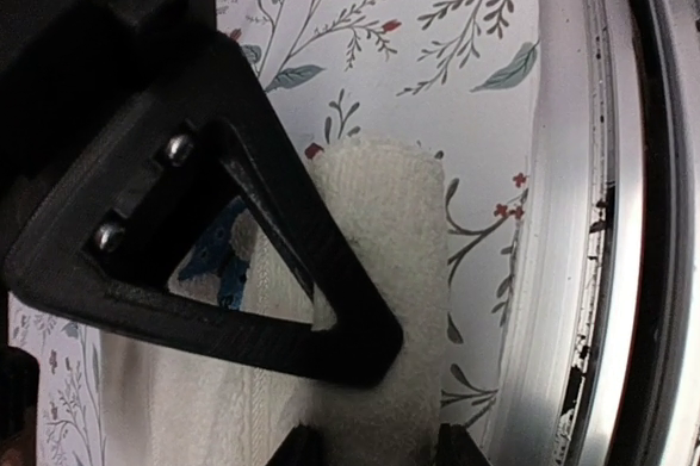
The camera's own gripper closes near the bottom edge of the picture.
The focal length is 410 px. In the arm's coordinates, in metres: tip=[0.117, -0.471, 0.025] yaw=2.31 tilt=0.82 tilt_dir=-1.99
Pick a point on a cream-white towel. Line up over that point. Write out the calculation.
Cream-white towel: at (194, 422)
Where the gripper would land: (379, 443)
Error right in the picture ≈ -0.074 m
Error up in the picture ≈ -0.004 m
Picture right, in the arm's axes = (cos(yaw), sin(yaw)) = (cos(2.31), sin(2.31)) = (-0.674, 0.739)
Picture up, in the arm's axes = (-sin(yaw), cos(yaw)) = (-0.739, -0.674)
Move = error right * picture right + error up * picture up = -0.074 * (-0.674, 0.739) + (-0.004) * (-0.739, -0.674) = (0.053, -0.052) m
New position = tip + move = (0.117, -0.471) + (0.053, -0.052) = (0.170, -0.523) m
Distance to move = sqrt(0.053^2 + (-0.052)^2) = 0.074 m
Lined up before the move (within 0.02 m)? 0.074 >= 0.02, so no
